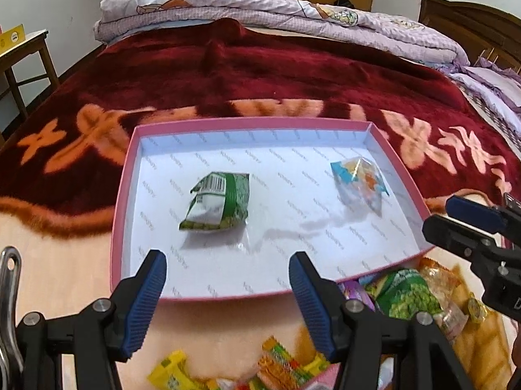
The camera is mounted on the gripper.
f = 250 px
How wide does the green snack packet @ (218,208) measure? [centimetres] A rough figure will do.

5 cm

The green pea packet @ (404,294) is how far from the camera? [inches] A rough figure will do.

About 5 in.

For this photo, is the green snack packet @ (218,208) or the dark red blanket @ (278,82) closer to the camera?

The green snack packet, I think.

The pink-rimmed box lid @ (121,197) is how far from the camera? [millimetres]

Depth: 192 mm.

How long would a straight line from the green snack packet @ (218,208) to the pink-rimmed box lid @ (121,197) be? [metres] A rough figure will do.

Looks like 0.08 m.

